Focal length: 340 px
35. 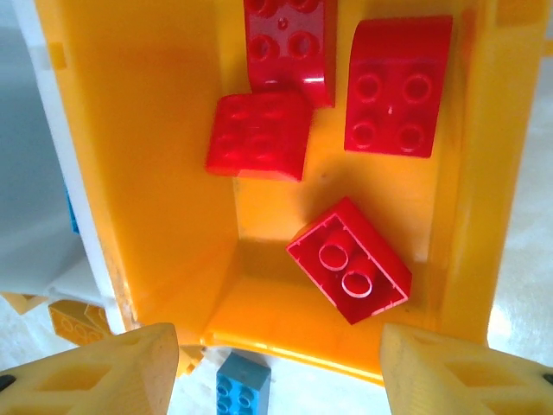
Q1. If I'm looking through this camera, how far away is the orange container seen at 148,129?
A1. Around 12.2 centimeters

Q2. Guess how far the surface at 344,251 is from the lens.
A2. Around 14.6 centimeters

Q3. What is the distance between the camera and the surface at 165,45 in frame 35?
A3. Around 12.3 centimeters

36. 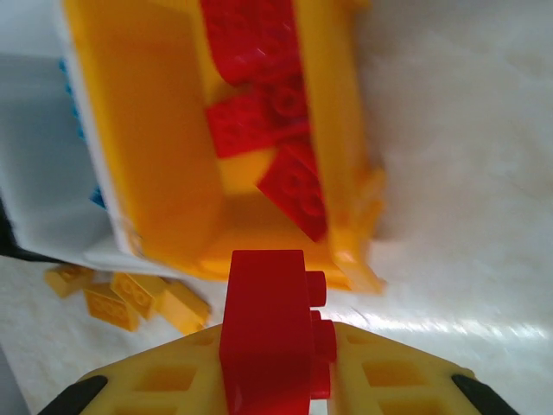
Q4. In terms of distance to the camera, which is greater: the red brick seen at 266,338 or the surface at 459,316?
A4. The surface at 459,316

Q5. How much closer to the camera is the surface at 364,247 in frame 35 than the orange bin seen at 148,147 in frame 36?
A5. 4.4 centimeters

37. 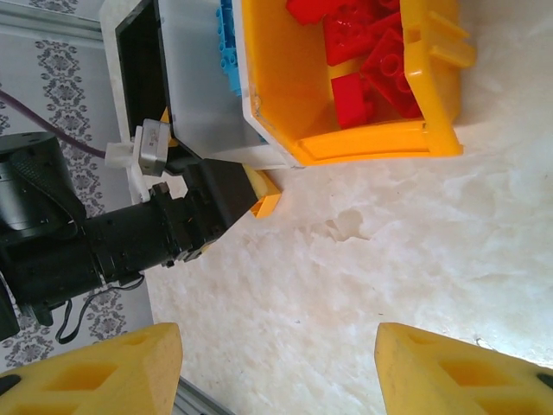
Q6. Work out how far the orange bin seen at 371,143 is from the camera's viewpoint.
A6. Around 21.5 centimeters

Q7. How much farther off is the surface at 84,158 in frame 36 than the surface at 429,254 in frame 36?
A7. Around 8.4 centimeters

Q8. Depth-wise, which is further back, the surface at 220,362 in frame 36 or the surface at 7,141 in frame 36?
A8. The surface at 7,141 in frame 36

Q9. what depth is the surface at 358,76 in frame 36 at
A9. Around 17.7 centimeters

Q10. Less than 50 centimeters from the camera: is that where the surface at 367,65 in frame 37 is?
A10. Yes

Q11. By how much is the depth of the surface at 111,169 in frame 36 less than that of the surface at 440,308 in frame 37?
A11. 7.3 centimeters

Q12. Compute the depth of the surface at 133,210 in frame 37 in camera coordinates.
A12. Around 26.7 centimeters

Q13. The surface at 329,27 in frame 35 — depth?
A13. Around 12.2 centimeters

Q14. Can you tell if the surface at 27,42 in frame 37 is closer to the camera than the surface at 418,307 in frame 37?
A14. No

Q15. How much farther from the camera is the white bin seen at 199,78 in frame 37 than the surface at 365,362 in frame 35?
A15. 18.0 centimeters

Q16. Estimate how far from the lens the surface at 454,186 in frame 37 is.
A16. Around 22.2 centimeters

